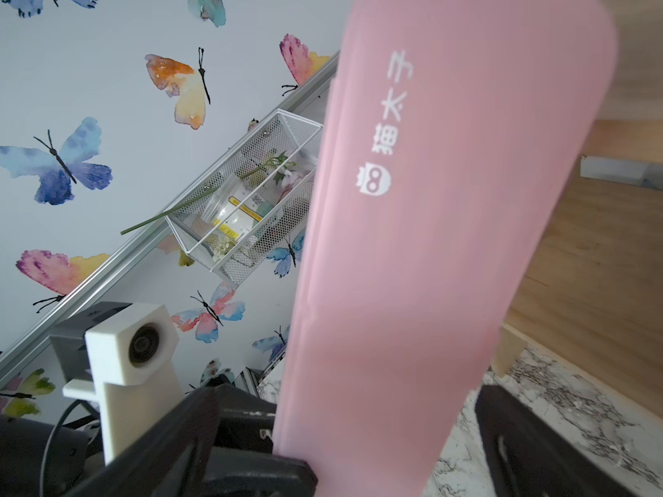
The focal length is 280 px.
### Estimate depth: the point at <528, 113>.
Estimated at 0.070 metres.

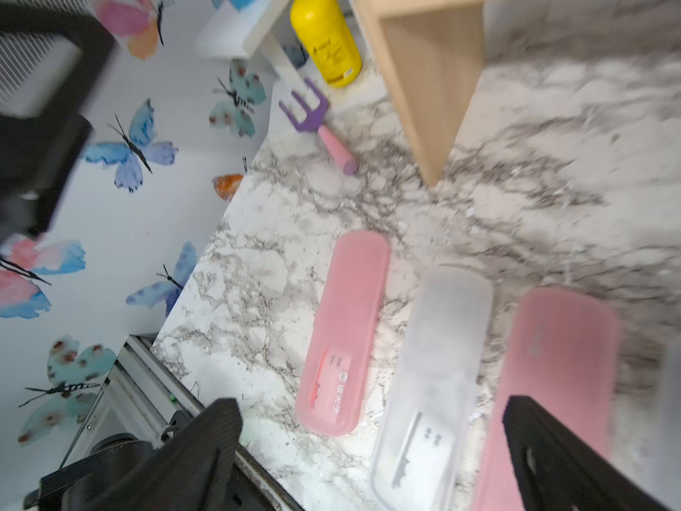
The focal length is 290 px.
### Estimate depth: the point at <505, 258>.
Estimated at 0.288 metres.

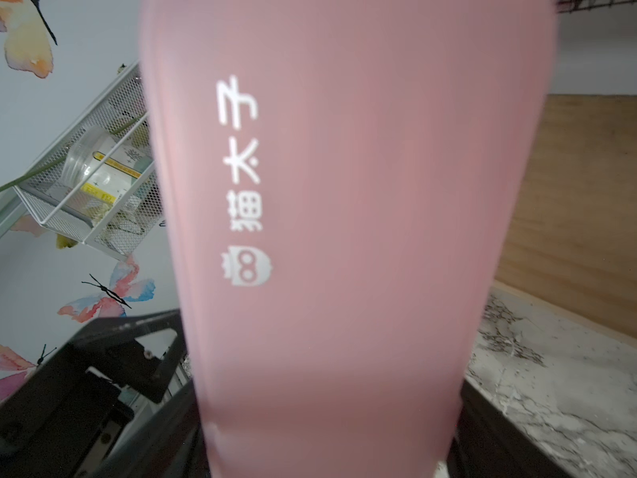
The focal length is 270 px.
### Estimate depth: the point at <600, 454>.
Estimated at 0.285 metres.

